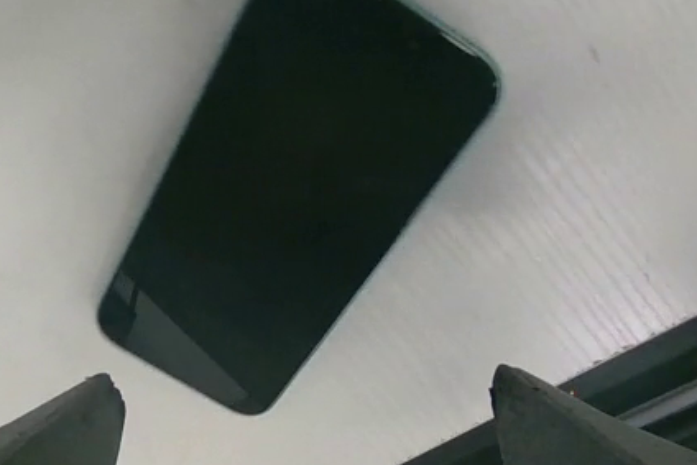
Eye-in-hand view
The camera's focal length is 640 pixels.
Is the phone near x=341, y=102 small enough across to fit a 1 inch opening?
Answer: no
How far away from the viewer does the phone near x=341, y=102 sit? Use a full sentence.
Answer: The distance between the lens and the phone near x=341, y=102 is 6.8 inches.
